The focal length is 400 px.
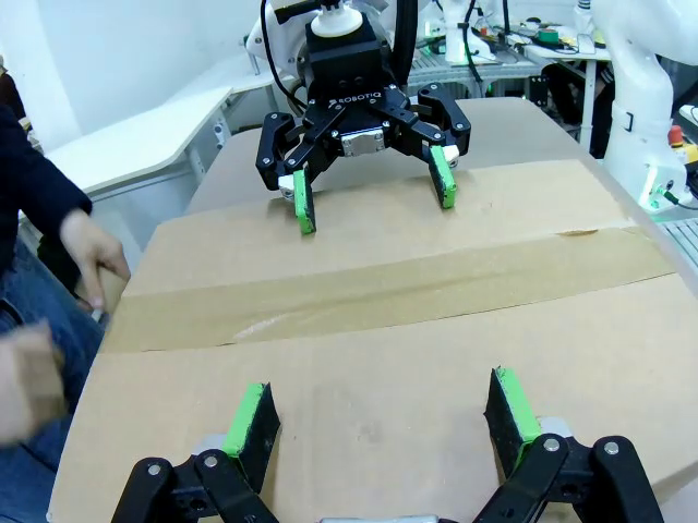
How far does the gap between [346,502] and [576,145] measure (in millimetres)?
582

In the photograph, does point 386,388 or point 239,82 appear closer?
point 386,388

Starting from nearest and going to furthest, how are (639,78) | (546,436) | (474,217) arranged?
(546,436), (474,217), (639,78)

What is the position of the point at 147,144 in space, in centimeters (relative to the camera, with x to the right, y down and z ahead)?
(-50.1, -30.7, 86.6)

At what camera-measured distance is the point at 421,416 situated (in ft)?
0.456

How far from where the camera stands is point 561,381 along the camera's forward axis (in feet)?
0.452

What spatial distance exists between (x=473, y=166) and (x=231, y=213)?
33.5 centimetres

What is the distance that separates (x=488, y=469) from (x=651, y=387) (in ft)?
0.261

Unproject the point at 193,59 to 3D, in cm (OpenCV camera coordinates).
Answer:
(-103.2, -138.3, 223.6)

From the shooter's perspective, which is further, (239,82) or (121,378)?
(239,82)

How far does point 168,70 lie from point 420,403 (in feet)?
7.820

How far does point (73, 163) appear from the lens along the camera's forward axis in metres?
0.927

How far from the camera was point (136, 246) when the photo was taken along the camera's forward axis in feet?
5.270

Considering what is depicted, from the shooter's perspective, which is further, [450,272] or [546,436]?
[450,272]

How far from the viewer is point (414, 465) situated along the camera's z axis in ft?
0.407

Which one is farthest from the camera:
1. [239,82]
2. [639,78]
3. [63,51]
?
[239,82]

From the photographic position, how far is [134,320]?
0.221 m

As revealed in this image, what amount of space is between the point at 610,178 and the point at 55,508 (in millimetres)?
621

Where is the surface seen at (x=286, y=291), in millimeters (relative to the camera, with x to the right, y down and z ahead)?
(-35, 13, 220)

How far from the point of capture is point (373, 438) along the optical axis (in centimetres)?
13.6

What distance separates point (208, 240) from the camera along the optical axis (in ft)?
0.902

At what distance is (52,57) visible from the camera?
103.9 centimetres

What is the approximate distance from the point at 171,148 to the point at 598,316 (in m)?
0.864
